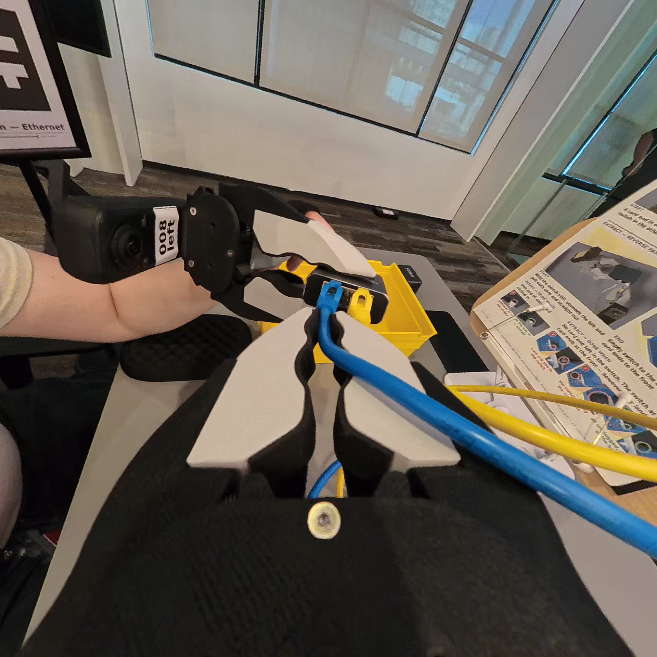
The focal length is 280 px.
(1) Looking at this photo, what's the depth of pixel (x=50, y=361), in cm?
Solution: 108.4 cm
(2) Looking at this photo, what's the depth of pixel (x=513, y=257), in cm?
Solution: 325.2 cm
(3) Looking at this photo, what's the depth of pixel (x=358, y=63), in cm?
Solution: 226.6 cm
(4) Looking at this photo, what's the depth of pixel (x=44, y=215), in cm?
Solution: 72.0 cm
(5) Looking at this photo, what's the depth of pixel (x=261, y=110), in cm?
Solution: 230.0 cm
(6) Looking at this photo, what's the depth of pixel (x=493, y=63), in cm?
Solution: 246.5 cm
